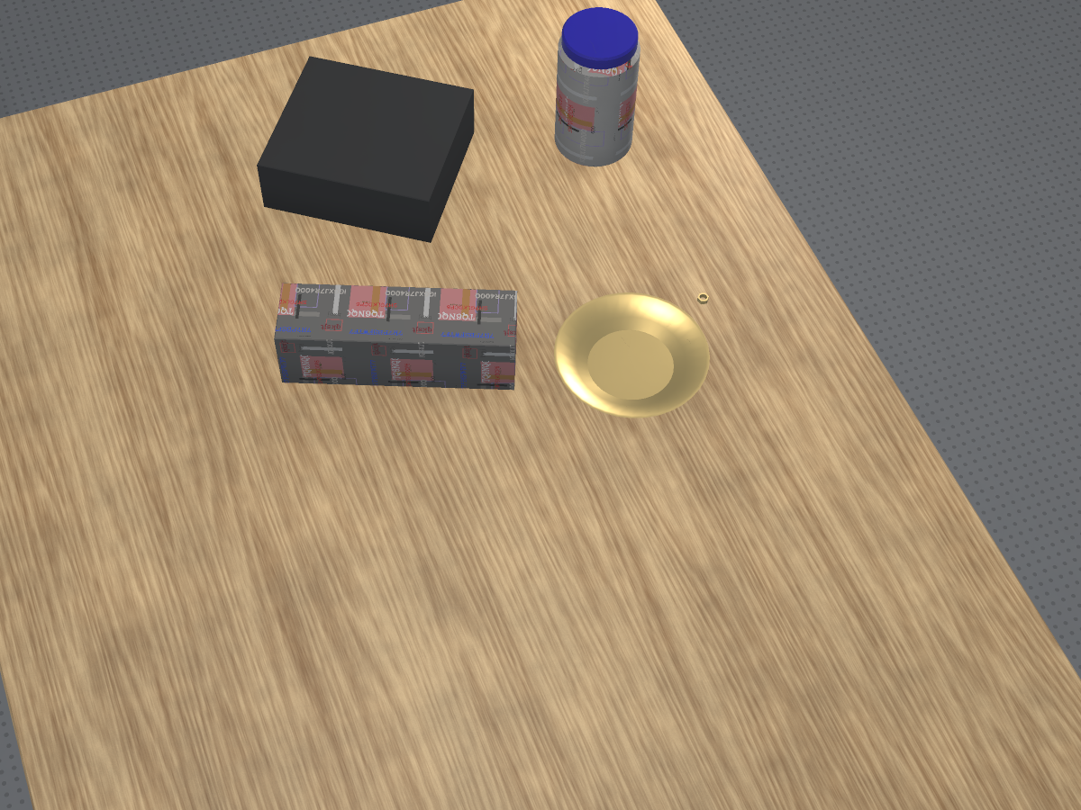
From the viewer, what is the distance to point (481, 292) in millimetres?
1532

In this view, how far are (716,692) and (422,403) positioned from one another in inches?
14.91

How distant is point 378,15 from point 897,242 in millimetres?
985

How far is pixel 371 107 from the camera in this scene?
166.9 cm

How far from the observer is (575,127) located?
5.469ft

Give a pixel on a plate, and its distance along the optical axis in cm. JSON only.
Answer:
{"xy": [631, 355], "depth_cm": 157.5}

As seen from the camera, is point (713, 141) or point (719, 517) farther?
point (713, 141)

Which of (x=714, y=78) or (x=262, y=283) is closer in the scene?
(x=262, y=283)

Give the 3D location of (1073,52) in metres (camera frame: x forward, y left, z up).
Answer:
(2.945, -0.924, 0.612)

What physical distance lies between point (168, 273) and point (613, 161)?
17.82 inches

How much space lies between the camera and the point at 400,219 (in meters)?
1.633

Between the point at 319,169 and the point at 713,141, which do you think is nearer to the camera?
the point at 319,169

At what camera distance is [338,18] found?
295.8cm

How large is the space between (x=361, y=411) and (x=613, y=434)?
22.8 centimetres

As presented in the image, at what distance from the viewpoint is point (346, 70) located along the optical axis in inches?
66.80

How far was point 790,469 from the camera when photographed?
1.512 m

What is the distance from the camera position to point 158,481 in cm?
149.2

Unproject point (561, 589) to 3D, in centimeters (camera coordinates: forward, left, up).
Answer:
(143.9, -1.8, -15.6)
